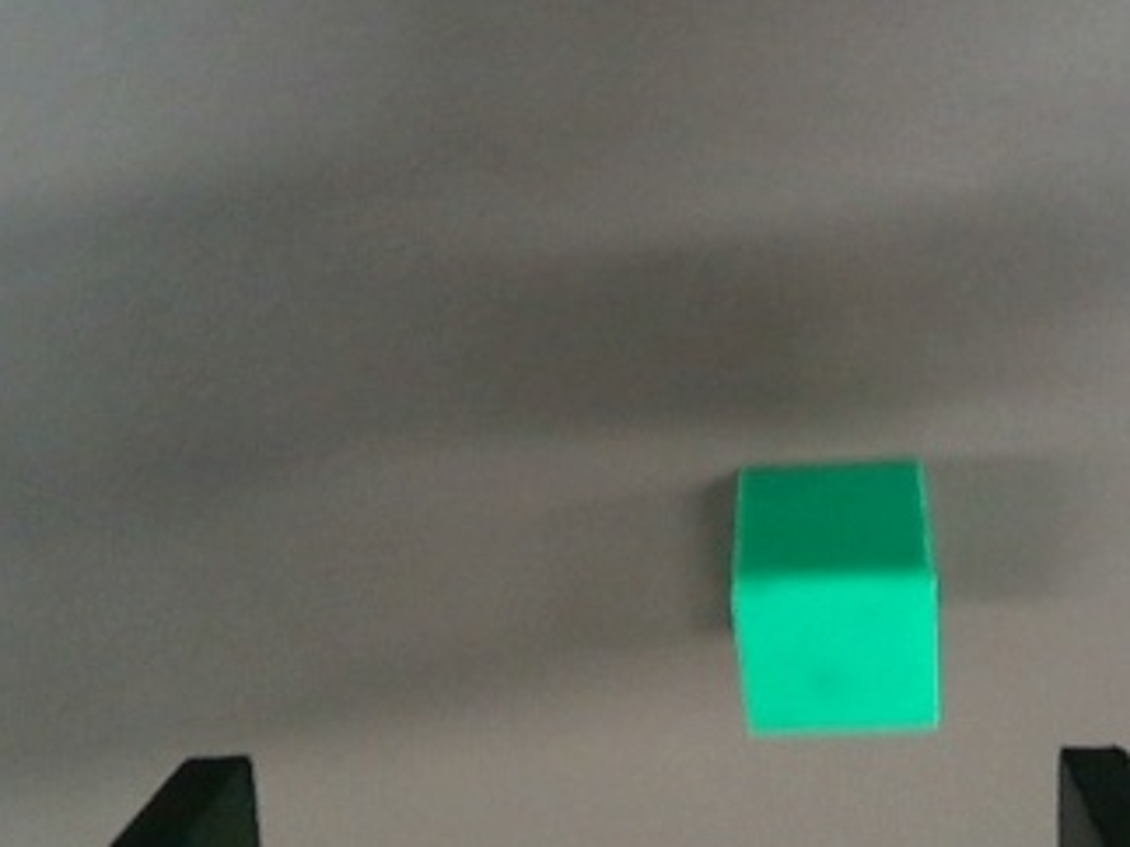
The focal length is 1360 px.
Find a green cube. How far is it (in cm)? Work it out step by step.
Position in the image: (830, 537)
Endpoints: (829, 467), (839, 730)
Span in the image = √((839 − 829)² + (730 − 467)²) = 263 px
Physical span ≈ 4.7 cm
Depth = focal length × physical span ÷ span in the image = 1360 × 4.7 ÷ 263 = 24.3 cm
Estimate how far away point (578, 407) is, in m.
0.25
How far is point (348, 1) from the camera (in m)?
0.22
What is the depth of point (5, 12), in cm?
22.1
